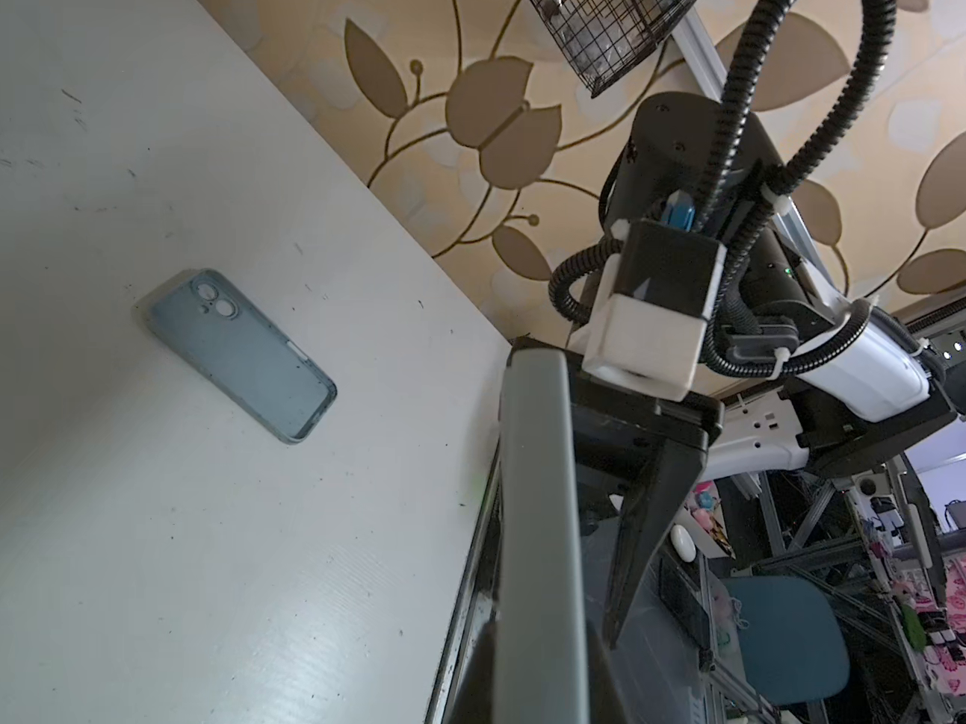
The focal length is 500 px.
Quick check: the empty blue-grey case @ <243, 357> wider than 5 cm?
Yes
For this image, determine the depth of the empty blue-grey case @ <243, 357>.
42.4 cm.
